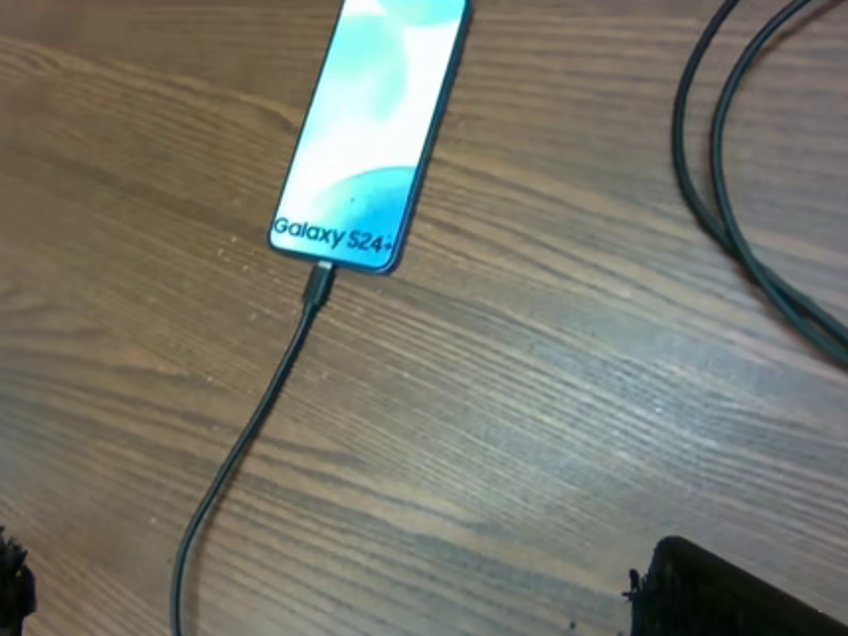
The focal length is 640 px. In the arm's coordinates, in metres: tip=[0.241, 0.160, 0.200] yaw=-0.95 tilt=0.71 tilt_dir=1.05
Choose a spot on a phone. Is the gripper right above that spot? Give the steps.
Phone: at (386, 78)
Going straight down, the gripper lands at: (496, 500)
Gap right in the image ≈ -0.048 m
Gap up in the image ≈ 0.218 m
Image right, in the arm's axes = (cos(yaw), sin(yaw)) = (cos(-0.95), sin(-0.95)) = (0.582, -0.813)
Image up, in the arm's axes = (-sin(yaw), cos(yaw)) = (0.813, 0.582)
Move = gap right · image right + gap up · image up = -0.048 · (0.582, -0.813) + 0.218 · (0.813, 0.582) = (0.149, 0.166) m
Goal = tip + move = (0.241, 0.160) + (0.149, 0.166) = (0.390, 0.326) m
Length of the move = √(0.149² + 0.166²) = 0.223 m
Lined up (within 0.02 m)? 0.223 ≥ 0.02, so no
